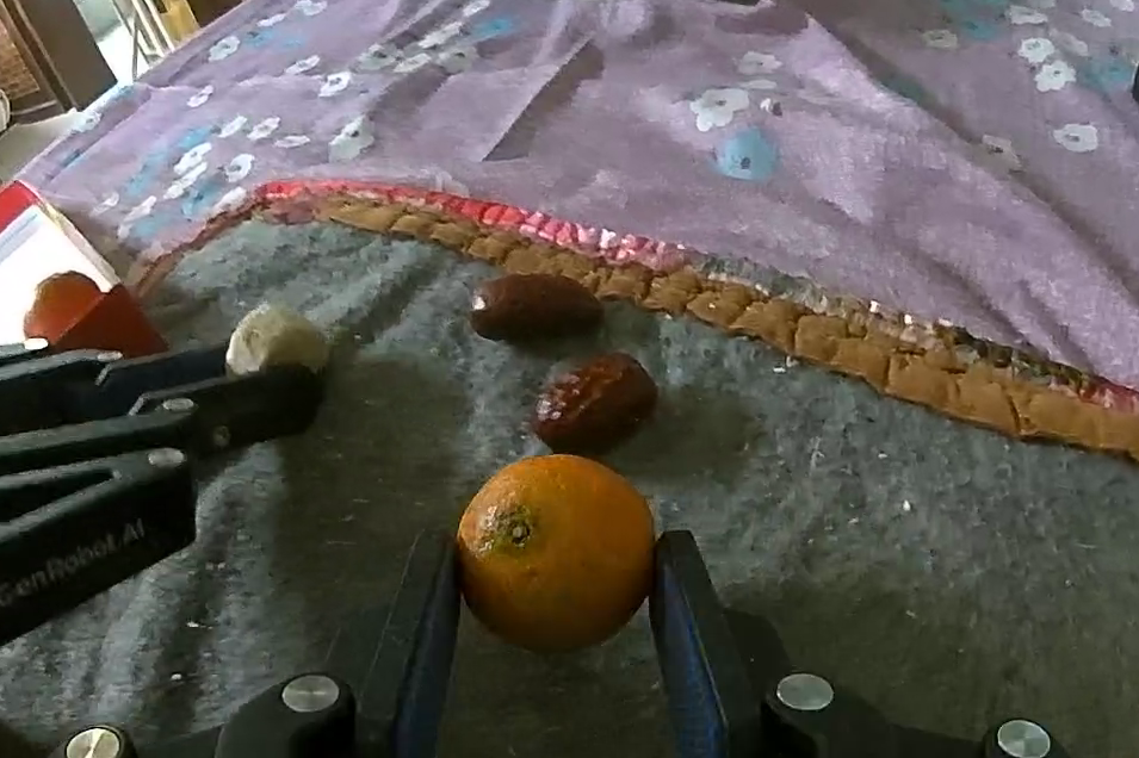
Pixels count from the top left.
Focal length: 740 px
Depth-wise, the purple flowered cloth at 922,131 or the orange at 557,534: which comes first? the orange
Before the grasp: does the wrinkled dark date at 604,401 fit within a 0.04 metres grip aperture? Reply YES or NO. YES
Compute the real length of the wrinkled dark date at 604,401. 0.03 metres
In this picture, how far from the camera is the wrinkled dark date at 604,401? 0.16 metres
